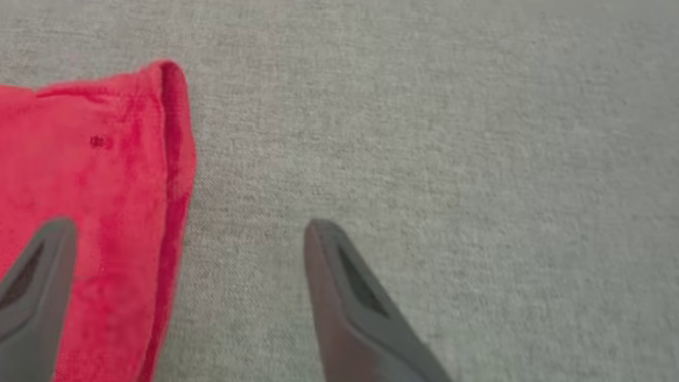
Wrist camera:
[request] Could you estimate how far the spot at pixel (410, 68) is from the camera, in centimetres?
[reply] The depth is 23.0 centimetres.
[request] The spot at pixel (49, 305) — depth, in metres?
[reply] 0.081 metres from the camera.
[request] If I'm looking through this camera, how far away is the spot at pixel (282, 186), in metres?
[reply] Roughly 0.187 metres.
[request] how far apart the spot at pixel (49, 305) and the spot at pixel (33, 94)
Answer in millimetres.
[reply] Roughly 124 millimetres.
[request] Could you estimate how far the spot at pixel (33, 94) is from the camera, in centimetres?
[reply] Somewhere near 17.8 centimetres.
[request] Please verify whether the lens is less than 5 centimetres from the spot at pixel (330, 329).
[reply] No.
